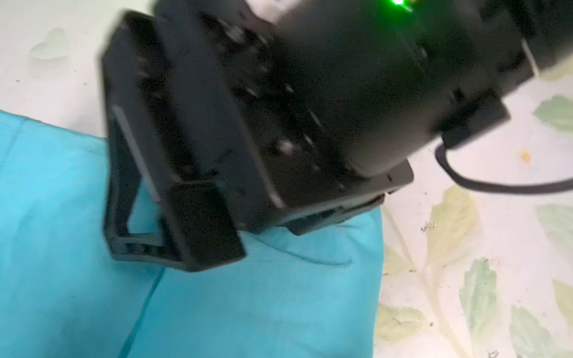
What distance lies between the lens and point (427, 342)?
200 millimetres

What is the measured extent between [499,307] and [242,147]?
191 mm

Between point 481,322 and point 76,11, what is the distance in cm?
38.3

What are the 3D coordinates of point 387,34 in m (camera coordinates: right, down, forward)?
(0.023, -0.030, 0.087)

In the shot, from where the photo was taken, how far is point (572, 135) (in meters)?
0.238

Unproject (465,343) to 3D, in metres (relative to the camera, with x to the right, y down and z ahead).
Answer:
(0.102, 0.088, 0.197)

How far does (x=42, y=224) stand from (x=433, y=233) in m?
0.212

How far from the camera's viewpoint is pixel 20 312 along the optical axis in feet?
0.583

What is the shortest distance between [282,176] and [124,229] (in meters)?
0.083

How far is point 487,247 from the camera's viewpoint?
0.217 m

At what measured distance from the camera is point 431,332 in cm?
20.2

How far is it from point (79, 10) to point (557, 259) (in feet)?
1.322

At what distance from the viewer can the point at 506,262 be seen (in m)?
0.211

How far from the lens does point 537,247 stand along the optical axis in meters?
0.212

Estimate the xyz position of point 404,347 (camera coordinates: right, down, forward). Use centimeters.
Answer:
(6.8, 9.1, 20.1)

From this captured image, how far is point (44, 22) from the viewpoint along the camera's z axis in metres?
0.347

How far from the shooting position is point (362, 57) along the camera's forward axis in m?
0.091

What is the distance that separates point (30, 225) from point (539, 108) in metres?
0.309

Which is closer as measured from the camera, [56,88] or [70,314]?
[70,314]
